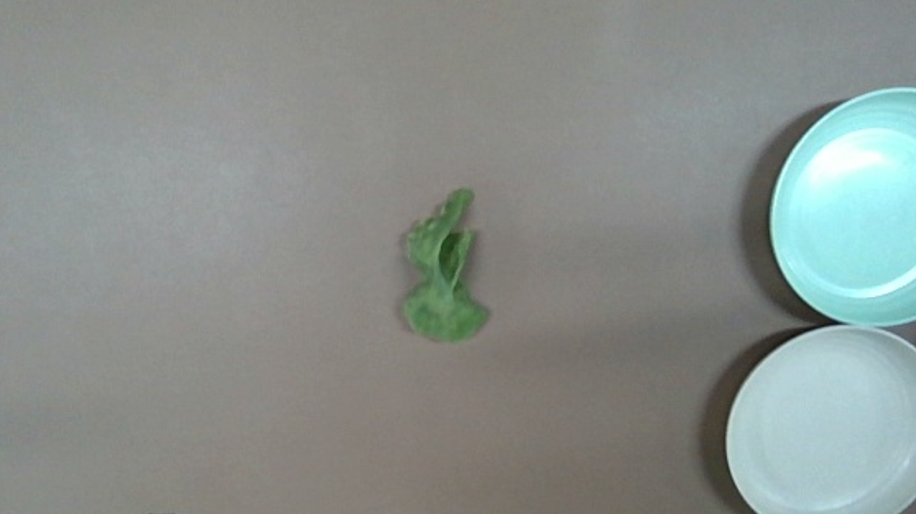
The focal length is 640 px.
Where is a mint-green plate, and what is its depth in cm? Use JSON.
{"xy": [849, 211], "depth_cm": 54.5}
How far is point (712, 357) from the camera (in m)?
0.572
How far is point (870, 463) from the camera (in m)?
0.581
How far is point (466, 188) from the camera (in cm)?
54.7
